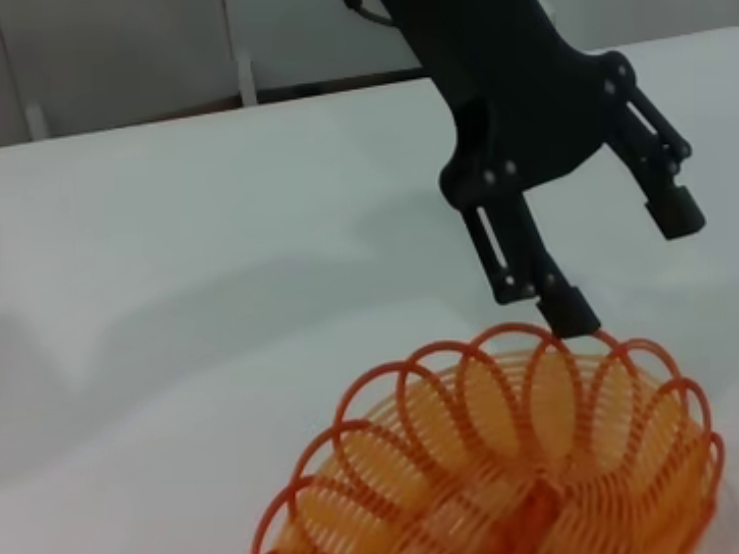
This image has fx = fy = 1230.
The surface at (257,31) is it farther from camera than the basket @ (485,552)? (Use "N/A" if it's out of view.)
yes
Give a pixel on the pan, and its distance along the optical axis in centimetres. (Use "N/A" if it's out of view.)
N/A
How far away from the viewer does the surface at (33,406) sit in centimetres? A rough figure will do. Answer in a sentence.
It's 56 cm away.
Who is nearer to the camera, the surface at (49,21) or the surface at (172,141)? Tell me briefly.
The surface at (172,141).
